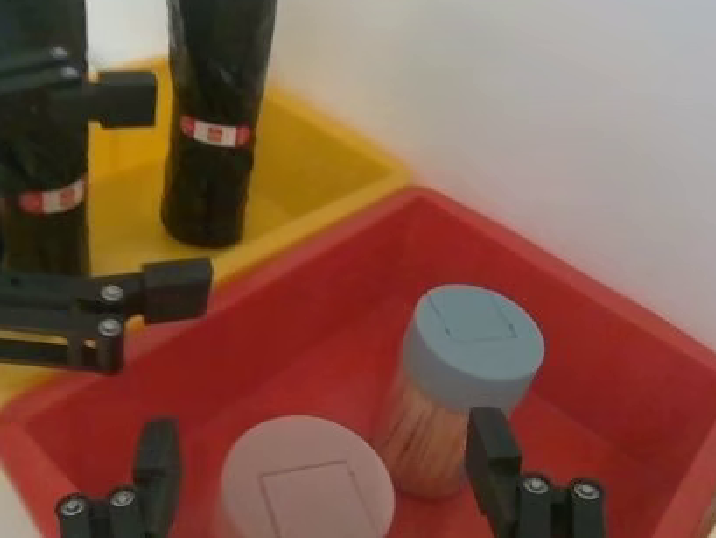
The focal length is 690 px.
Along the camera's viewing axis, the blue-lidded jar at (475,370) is 23.9 cm out.
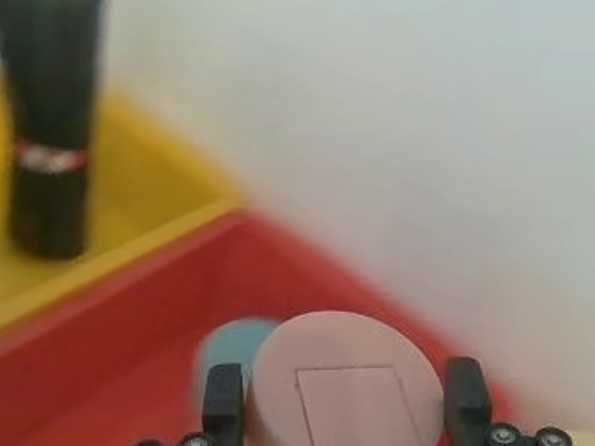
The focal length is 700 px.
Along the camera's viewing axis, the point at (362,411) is 15.7 cm out.
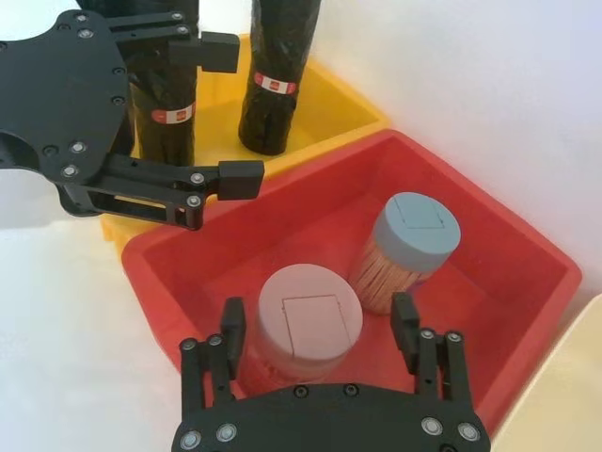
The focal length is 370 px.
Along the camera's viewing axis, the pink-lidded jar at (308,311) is 16.4 cm out.
